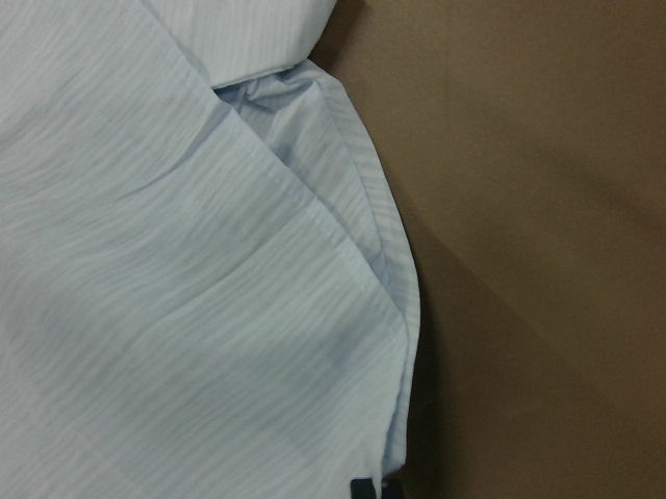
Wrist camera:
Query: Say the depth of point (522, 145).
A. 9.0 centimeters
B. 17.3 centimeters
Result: B
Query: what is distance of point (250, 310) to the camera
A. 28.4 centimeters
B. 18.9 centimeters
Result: B
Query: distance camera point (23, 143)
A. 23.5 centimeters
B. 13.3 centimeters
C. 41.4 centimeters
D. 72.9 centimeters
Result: A
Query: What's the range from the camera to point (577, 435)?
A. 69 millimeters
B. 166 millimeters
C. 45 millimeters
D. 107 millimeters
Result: B
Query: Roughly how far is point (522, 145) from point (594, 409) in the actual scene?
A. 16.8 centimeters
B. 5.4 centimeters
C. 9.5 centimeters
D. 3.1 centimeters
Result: C
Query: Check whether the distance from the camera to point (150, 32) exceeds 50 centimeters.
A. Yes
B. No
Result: B
